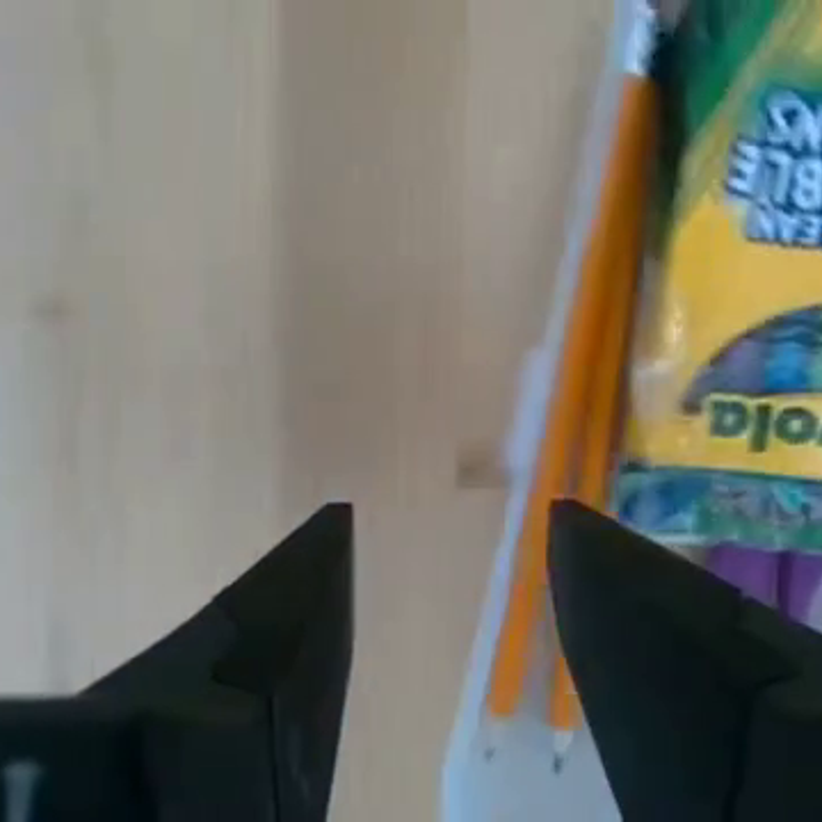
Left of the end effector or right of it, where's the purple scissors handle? Right
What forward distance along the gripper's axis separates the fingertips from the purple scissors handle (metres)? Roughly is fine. About 0.05m
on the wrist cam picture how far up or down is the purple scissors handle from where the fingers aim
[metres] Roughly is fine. 0.04m down
